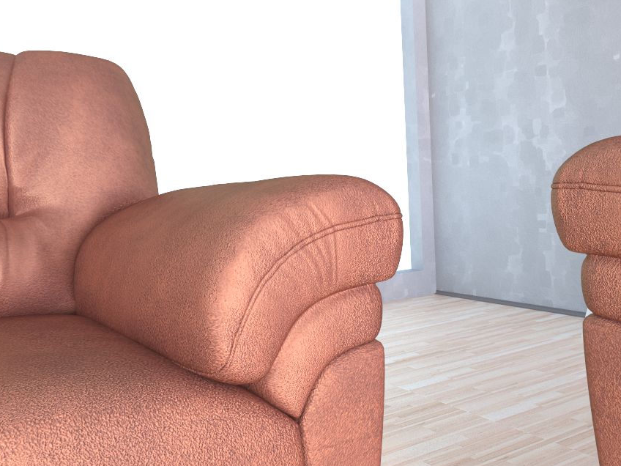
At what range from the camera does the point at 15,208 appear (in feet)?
3.87

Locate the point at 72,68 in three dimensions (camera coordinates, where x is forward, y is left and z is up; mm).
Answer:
(1297, 474, 327)

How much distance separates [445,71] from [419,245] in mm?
927

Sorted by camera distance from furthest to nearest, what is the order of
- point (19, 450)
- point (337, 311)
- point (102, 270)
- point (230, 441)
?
point (102, 270)
point (337, 311)
point (230, 441)
point (19, 450)

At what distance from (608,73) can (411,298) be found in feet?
4.79

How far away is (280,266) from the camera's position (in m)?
0.70

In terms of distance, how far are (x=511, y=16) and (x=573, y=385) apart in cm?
181

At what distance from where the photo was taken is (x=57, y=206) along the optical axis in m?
1.17

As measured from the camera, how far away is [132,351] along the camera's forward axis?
81 centimetres

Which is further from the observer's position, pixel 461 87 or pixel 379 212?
pixel 461 87

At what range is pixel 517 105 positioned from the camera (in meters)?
2.99

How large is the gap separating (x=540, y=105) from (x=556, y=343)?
1109mm

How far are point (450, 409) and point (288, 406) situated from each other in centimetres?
112

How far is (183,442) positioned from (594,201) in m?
0.53

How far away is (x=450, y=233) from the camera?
3.43 m

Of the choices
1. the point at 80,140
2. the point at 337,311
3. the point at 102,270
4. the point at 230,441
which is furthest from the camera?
the point at 80,140

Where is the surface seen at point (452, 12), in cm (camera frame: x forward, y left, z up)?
(328, -72, 112)

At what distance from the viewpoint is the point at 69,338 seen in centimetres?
87

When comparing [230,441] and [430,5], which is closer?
[230,441]

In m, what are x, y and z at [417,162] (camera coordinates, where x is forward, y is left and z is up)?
(3.46, -0.57, 0.38)

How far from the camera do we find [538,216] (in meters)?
2.94

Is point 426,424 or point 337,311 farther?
point 426,424

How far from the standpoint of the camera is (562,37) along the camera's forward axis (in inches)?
109
